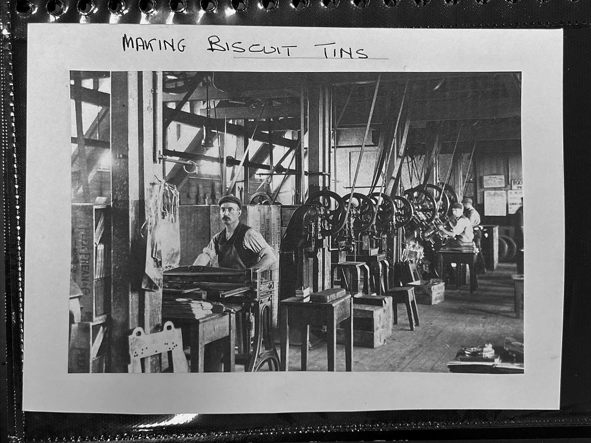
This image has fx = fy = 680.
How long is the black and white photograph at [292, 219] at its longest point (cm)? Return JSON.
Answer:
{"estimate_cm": 29.5}
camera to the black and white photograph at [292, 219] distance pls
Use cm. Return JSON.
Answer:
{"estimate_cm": 38.1}
